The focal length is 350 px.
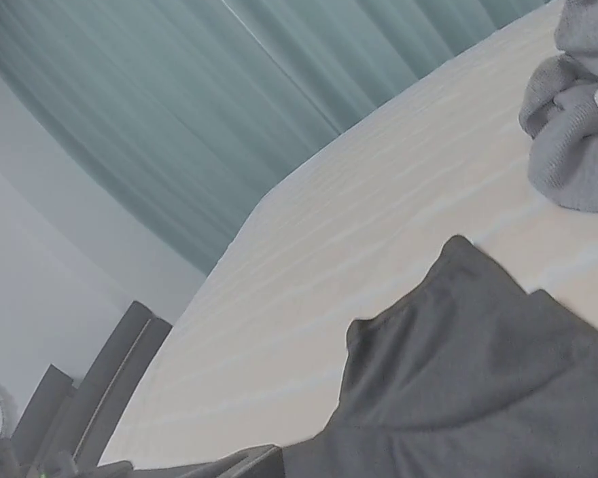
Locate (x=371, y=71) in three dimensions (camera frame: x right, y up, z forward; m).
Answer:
(0.259, 0.692, 1.379)

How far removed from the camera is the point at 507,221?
242 millimetres

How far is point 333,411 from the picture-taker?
0.237 metres

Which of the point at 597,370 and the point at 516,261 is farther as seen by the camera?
the point at 516,261

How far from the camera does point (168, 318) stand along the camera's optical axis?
8.537 ft

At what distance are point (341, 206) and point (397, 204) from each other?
7.49 inches

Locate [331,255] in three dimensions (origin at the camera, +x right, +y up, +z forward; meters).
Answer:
(0.043, -0.023, 0.487)

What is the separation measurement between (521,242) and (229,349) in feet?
1.555

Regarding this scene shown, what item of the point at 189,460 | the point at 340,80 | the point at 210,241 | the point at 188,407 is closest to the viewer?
the point at 189,460

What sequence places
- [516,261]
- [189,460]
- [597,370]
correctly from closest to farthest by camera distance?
[597,370], [516,261], [189,460]

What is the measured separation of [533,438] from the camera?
113mm

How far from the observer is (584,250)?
0.163 metres

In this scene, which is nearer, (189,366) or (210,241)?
(189,366)

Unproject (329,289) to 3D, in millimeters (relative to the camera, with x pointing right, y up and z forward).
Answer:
(35, -59, 416)

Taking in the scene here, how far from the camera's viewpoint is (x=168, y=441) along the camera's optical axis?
525 mm

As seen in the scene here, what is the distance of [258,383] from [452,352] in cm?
27.6

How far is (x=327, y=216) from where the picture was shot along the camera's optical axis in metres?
0.638

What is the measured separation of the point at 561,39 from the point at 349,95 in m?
1.345

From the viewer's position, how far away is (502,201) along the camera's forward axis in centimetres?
26.5

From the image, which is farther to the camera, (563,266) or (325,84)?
(325,84)

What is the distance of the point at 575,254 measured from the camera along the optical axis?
167mm

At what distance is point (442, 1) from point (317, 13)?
1.619 feet

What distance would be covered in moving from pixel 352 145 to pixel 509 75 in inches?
21.23
